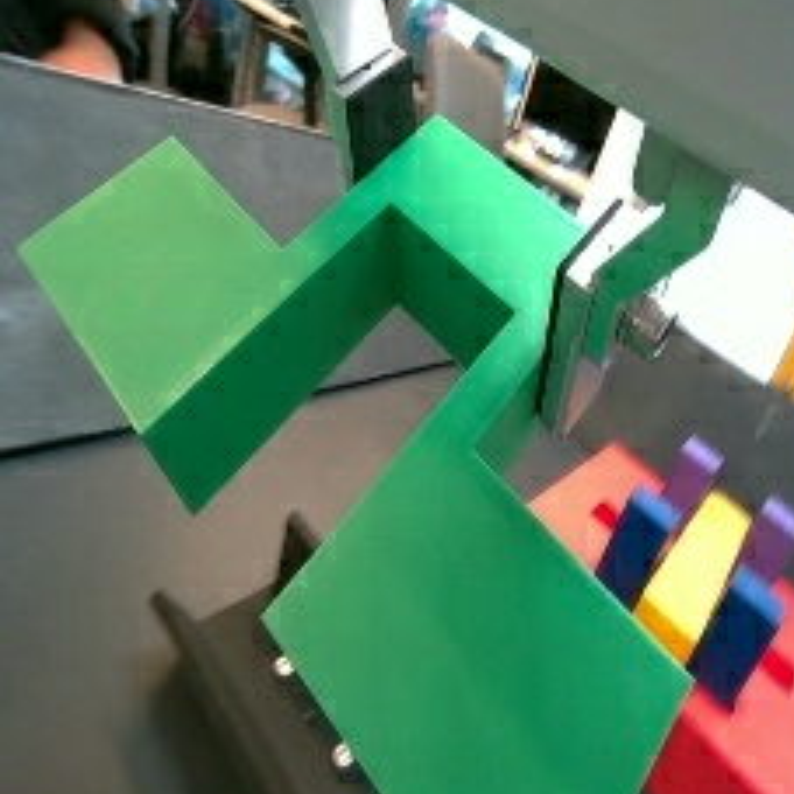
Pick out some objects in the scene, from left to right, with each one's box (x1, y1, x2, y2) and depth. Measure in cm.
gray chair: [423, 31, 504, 157]; 176.3 cm
blue block: [595, 486, 679, 609]; 35.9 cm
yellow block: [637, 493, 749, 665]; 35.6 cm
purple block: [661, 437, 724, 525]; 45.4 cm
blue block: [689, 567, 784, 710]; 31.8 cm

